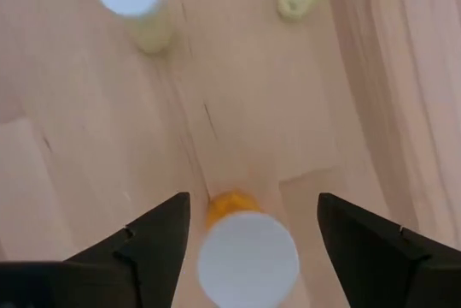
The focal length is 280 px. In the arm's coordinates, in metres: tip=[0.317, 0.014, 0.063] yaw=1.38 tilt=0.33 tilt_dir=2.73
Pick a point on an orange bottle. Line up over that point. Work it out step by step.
Orange bottle: pixel (242, 244)
Where the gripper would land: (241, 179)
Offset right in the image ≈ -0.007 m
Offset up in the image ≈ -0.019 m
Image right, in the arm's axes = (cos(yaw), sin(yaw)) = (cos(1.38), sin(1.38)) = (0.190, 0.982)
Image up, in the arm's axes = (-sin(yaw), cos(yaw)) = (-0.982, 0.190)
Move = offset right × image right + offset up × image up = -0.007 × (0.190, 0.982) + (-0.019) × (-0.982, 0.190) = (0.017, -0.010) m
Goal = tip + move = (0.317, 0.014) + (0.017, -0.010) = (0.334, 0.004) m
Length of the move = √(0.017² + (-0.010)²) = 0.01972 m
Lined up before the move (within 0.02 m)? 0.01972 < 0.02, so yes
